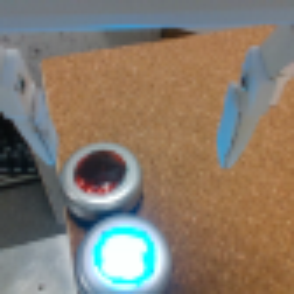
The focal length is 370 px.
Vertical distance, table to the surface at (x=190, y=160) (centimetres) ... 0.0
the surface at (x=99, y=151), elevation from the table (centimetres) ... 4.3
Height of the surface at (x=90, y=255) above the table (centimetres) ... 4.3
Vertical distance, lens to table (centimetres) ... 28.3
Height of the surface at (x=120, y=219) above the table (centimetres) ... 3.9
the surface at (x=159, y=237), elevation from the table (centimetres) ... 3.8
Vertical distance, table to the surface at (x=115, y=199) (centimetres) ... 3.7
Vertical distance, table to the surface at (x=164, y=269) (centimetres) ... 3.6
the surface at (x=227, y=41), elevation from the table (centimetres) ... 0.0
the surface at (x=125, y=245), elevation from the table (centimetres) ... 4.3
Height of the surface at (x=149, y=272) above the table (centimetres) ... 3.9
